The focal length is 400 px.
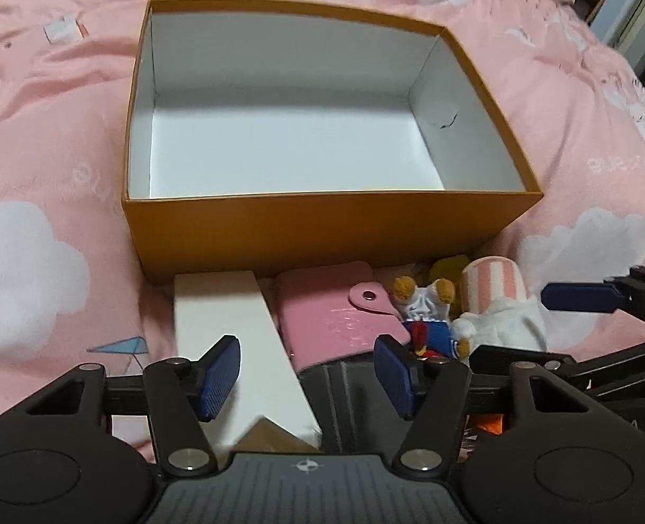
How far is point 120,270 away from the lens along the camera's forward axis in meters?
0.215

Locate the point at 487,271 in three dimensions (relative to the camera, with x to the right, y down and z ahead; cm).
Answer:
(12.5, 0.8, 28.2)

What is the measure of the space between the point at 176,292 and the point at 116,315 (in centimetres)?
5.4

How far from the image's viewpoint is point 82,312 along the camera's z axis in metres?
0.177

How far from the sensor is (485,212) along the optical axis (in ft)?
0.935

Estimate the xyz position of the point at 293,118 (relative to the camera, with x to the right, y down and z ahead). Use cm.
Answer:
(-2.9, -14.8, 38.8)

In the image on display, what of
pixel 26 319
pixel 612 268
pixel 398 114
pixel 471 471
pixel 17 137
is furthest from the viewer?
pixel 398 114

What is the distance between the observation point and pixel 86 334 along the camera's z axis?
0.573 feet

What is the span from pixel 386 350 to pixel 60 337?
0.151m

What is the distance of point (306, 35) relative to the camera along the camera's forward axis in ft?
1.108

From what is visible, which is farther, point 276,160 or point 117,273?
point 276,160

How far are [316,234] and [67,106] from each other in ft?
0.725

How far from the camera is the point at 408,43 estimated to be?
367 mm

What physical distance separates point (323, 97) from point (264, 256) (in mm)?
229

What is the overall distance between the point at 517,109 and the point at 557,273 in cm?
17.8

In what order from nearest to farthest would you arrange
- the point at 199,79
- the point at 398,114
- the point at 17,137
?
the point at 17,137 → the point at 199,79 → the point at 398,114

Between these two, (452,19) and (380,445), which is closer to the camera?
(380,445)

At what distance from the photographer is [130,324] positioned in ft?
0.687

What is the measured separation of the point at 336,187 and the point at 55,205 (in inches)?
9.63

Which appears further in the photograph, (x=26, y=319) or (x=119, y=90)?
(x=119, y=90)

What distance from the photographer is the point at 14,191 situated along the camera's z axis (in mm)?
173

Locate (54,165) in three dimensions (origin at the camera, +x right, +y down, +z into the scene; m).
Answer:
(-0.166, -0.059, 0.200)

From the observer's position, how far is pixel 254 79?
0.378 m
